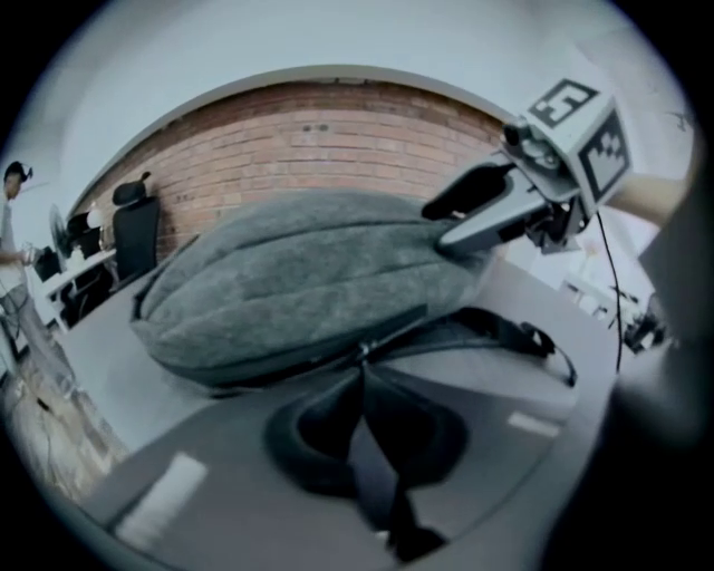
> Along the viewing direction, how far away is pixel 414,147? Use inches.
22.5 inches
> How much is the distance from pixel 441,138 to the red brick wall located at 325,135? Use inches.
19.5 inches
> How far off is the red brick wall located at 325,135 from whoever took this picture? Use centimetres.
54.6 centimetres
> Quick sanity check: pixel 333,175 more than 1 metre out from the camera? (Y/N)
N
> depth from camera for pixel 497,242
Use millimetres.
114 millimetres
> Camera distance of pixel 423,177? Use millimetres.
630 millimetres
